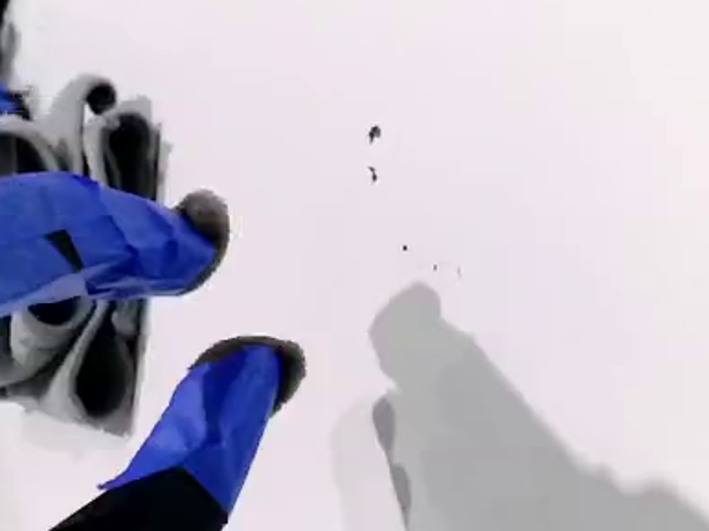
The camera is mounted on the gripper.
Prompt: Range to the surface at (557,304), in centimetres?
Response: 12.8 cm.

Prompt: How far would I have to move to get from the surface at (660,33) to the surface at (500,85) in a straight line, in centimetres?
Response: 3.0 cm.

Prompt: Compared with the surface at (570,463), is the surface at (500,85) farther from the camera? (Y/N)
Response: Y.

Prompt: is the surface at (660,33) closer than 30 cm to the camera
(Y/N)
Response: Y.

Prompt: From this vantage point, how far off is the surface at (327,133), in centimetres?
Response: 18.9 cm.

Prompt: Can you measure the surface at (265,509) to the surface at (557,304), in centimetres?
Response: 9.1 cm.

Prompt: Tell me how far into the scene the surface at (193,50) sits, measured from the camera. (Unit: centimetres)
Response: 25.8 cm.

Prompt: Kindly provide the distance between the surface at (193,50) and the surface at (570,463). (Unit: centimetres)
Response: 18.5 cm.

